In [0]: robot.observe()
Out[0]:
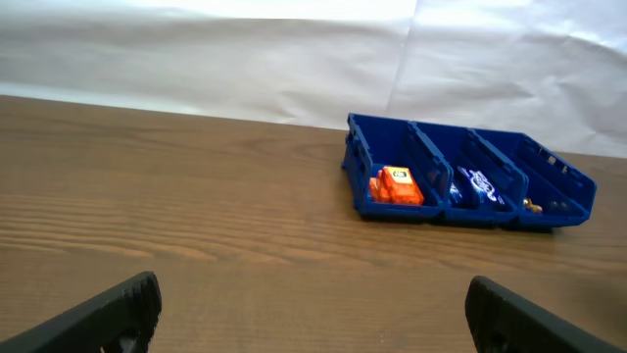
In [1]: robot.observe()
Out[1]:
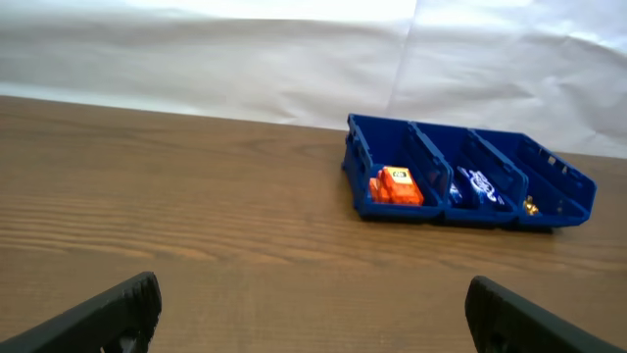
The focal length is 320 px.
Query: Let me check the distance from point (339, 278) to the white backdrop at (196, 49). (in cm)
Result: 43.5 cm.
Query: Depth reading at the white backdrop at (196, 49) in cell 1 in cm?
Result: 52.6 cm.
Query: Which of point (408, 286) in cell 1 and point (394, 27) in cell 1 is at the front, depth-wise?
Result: Point (408, 286) in cell 1.
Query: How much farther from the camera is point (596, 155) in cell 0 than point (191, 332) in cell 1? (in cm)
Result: 44.7 cm.
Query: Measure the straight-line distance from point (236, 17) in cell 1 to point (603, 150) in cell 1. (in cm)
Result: 80.9 cm.
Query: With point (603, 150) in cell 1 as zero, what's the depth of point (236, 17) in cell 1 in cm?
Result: -18.3 cm.
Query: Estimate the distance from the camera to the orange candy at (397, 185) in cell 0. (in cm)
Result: 39.4 cm.
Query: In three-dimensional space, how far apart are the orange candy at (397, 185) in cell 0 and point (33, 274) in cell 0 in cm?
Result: 37.6 cm.
